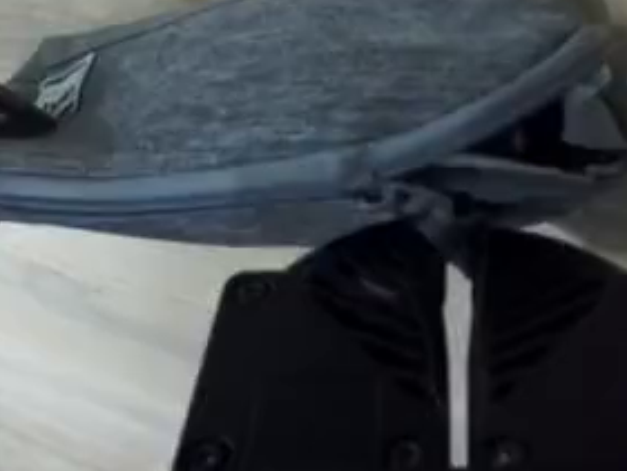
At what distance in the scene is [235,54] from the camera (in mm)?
221

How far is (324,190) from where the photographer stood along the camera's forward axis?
0.661 ft

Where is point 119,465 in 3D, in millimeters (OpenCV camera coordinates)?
(-94, 113, 439)

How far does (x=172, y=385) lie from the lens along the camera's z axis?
1.290 ft

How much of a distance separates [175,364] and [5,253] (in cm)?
10.2

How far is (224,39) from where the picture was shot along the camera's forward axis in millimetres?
230

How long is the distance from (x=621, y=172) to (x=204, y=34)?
4.91 inches

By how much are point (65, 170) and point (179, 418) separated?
201mm

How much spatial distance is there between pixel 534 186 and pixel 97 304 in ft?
0.829

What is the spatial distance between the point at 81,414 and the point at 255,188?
0.902 feet

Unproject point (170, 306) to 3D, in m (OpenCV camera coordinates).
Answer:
(-0.060, 0.030, 0.373)

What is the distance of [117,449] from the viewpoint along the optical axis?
435mm

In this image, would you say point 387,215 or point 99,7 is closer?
point 387,215

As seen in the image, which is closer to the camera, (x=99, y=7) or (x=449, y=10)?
(x=449, y=10)

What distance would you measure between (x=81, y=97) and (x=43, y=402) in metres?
0.229

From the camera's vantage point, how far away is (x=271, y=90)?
0.668ft

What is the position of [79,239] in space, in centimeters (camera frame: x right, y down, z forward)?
(-10.2, 0.1, 38.7)

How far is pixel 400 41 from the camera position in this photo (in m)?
0.194

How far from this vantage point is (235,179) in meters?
0.202

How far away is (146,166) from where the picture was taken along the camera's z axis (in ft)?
0.699
